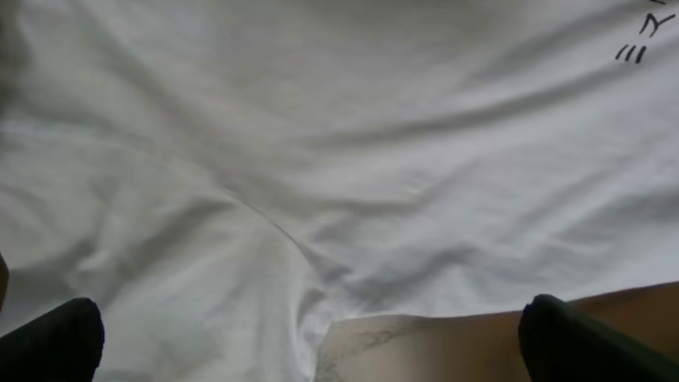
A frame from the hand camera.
Distance of the shirt @ (282, 121) from the lens?
A) 39 centimeters
B) 21 centimeters

B) 21 centimeters

Say whether the arm needs to shift left or right to align with the shirt @ (282, 121).
A) right
B) left

B) left

